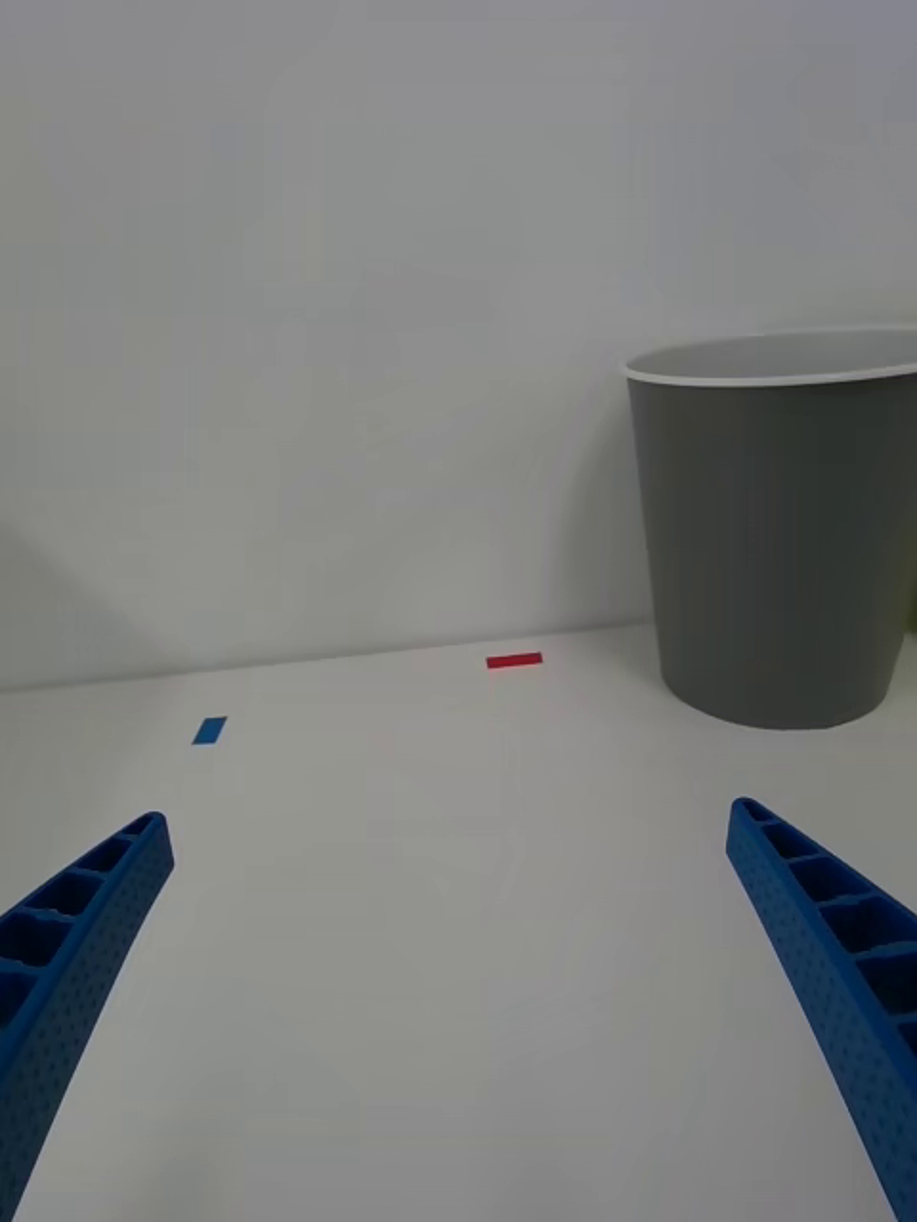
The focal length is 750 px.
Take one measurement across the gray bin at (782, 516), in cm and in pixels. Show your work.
True span: about 28.3 cm
Edges: (770, 337), (770, 726)
Span in pixels = 726 - 337 = 389 px
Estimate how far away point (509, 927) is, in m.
0.375
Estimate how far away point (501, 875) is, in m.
0.407
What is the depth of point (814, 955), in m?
0.108
